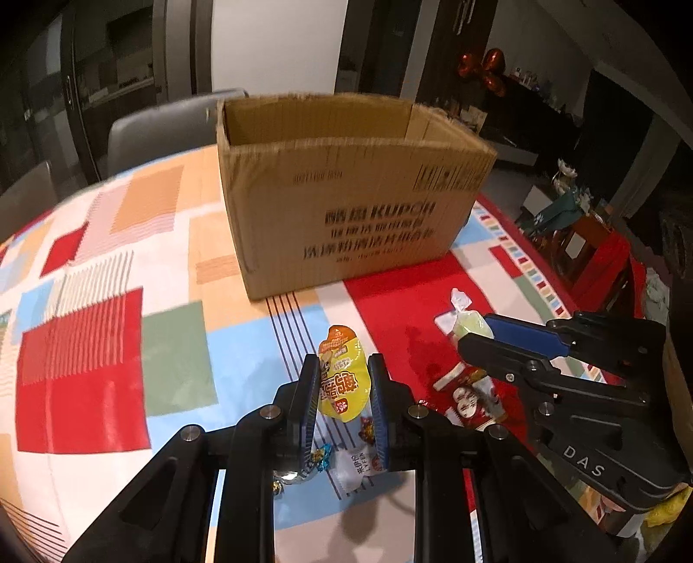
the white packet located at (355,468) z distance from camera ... 16 centimeters.
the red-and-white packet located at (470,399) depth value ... 19 centimeters.
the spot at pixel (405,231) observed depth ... 24 centimeters.
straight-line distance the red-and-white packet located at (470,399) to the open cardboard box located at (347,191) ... 19 centimeters.
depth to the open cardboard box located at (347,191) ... 17 centimeters.
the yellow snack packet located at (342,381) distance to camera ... 11 centimeters.
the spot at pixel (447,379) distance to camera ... 21 centimeters.
